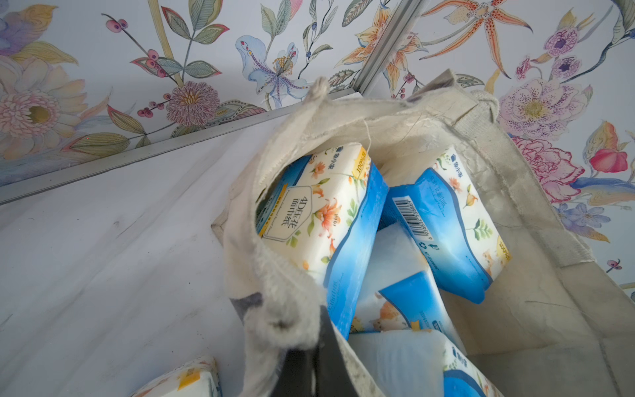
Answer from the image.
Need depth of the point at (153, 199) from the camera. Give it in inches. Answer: 12.8
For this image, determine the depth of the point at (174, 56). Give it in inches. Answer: 11.9
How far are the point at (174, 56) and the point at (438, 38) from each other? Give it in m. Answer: 0.522
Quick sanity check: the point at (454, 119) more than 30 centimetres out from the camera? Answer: no
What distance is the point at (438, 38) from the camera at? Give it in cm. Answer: 49.1
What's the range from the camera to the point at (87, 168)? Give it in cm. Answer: 31.5
